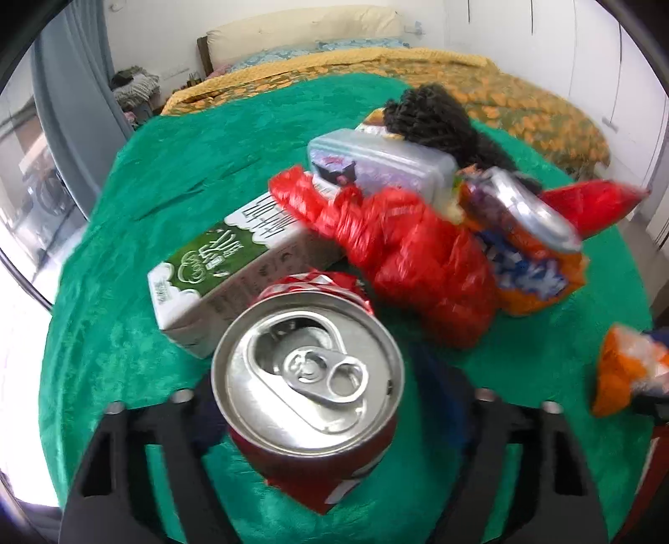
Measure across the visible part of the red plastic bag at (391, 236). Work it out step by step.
Real size ≈ 4.3 cm
Opposite edges: (364, 274), (420, 198)
Size in pixels = √((420 - 364)² + (274 - 198)²) = 94 px
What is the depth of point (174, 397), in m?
0.068
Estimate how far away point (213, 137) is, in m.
0.353
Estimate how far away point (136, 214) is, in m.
0.246
